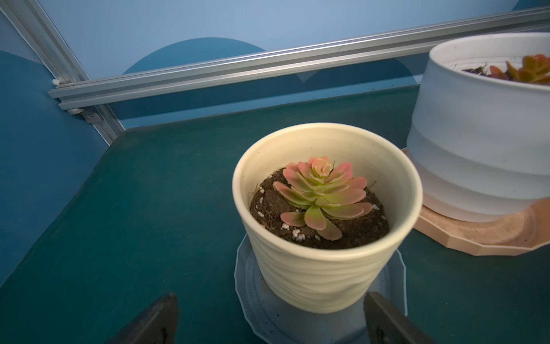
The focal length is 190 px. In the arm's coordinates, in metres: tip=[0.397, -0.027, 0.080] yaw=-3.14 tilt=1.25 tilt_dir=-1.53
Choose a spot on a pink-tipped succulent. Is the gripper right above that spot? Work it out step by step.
Pink-tipped succulent: pixel (322, 195)
Going straight down, the gripper lands at: (282, 324)
Offset right in the picture ≈ 0.034 m
Offset up in the picture ≈ 0.055 m
Picture right, in the arm's axes = (cos(yaw), sin(yaw)) = (cos(-3.14), sin(-3.14)) = (-1.000, -0.002)
Picture up, in the arm's axes = (-sin(yaw), cos(yaw)) = (0.002, -1.000)
Move = offset right × picture right + offset up × picture up = 0.034 × (-1.000, -0.002) + 0.055 × (0.002, -1.000) = (-0.034, -0.055) m
Target = tip + move = (0.397, -0.027) + (-0.034, -0.055) = (0.363, -0.082) m
Length of the move = √((-0.034)² + (-0.055)²) = 0.065 m
Lined up (within 0.02 m)? 0.065 ≥ 0.02, so no
